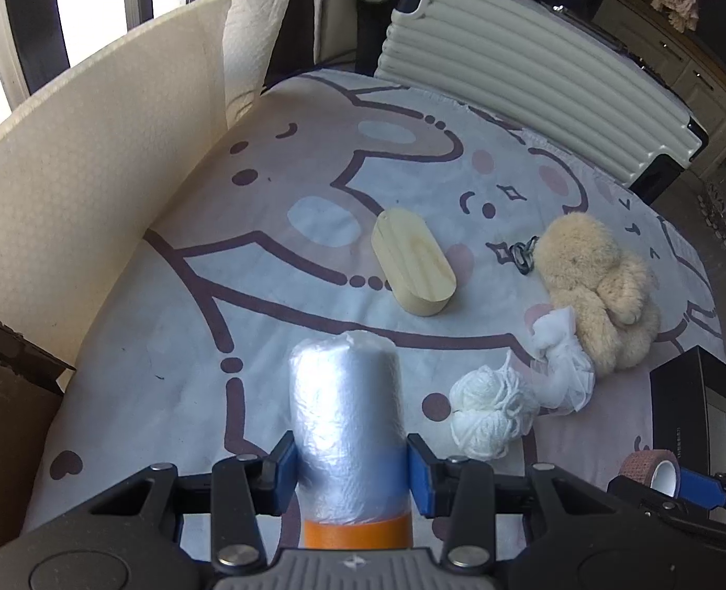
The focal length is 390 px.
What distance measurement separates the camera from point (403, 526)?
0.390ft

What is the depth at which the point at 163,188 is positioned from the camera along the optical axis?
12.73 inches

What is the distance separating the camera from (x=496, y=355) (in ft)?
0.96

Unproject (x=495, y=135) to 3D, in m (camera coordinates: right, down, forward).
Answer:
(0.171, -0.212, 0.461)

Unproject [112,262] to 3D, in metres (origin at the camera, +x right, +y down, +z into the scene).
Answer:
(-0.207, -0.034, 0.278)

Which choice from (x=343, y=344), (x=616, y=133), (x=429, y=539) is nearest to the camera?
(x=343, y=344)

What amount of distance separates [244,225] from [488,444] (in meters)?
0.25

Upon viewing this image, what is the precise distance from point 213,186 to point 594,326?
358mm

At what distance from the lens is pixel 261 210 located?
33.1 centimetres

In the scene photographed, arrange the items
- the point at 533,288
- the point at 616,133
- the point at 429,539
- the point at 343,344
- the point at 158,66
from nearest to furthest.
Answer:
1. the point at 343,344
2. the point at 429,539
3. the point at 158,66
4. the point at 533,288
5. the point at 616,133

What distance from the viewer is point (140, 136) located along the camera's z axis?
26.8 cm

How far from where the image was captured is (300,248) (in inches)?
12.35

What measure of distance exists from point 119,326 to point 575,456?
0.37 m

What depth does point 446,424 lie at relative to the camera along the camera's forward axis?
0.26 metres

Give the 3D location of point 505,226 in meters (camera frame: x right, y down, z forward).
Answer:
(0.143, -0.071, 0.373)

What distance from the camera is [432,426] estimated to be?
25.4 cm

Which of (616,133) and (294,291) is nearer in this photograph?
(294,291)

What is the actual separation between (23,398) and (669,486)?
0.42m

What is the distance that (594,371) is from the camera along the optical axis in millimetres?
261

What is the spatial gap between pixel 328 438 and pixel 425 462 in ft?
0.11

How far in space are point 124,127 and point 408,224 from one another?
24.5 cm

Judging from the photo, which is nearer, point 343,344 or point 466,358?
point 343,344
